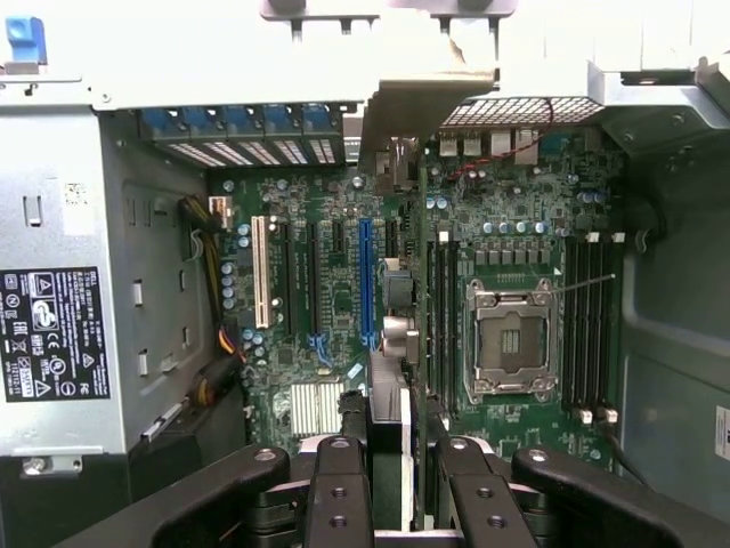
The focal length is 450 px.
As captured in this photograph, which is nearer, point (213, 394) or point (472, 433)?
point (213, 394)

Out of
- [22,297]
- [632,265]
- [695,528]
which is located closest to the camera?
[695,528]

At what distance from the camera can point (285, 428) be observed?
1.196 feet

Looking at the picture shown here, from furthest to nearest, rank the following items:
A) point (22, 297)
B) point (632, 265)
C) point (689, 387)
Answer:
point (632, 265), point (689, 387), point (22, 297)

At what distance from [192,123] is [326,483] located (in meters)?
0.206

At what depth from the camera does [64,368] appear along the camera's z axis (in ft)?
0.700

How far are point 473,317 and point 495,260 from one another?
4.8 cm

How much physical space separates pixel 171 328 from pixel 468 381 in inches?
8.96

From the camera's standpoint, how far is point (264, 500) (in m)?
0.098

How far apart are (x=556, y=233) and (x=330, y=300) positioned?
0.187m

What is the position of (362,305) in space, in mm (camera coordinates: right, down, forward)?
(-1, 20, 355)

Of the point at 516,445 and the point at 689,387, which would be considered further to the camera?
the point at 516,445

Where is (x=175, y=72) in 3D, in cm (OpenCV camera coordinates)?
(-8.3, -9.2, 19.7)

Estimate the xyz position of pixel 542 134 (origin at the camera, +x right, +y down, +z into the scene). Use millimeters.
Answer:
(133, -108, 332)

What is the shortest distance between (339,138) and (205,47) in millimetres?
184

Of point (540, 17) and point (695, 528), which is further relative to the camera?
point (540, 17)

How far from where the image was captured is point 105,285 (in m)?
0.211

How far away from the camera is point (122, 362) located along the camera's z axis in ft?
0.721

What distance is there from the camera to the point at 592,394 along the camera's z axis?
365mm

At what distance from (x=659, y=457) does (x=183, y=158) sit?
39.4 cm

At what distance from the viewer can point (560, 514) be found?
0.330 ft

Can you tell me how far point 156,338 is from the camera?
0.258 m

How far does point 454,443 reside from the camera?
0.115 m
